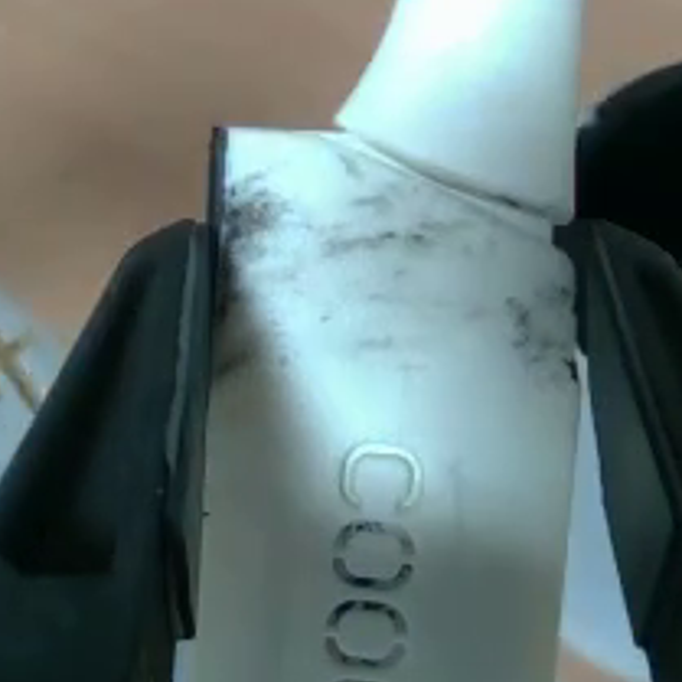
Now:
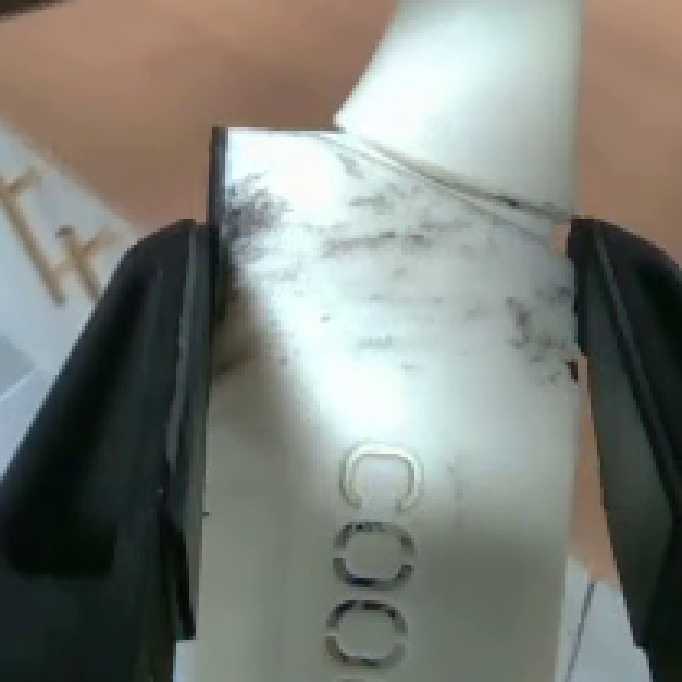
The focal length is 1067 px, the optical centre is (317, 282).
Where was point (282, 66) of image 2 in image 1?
[183, 163]
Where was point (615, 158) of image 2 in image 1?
hidden
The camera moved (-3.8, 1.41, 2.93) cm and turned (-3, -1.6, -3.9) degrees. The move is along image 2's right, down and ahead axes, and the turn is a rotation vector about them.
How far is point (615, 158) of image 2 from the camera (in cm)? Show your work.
Same point in image 1: hidden, so can't triangulate
Depth by eye ≈ 53.4 cm
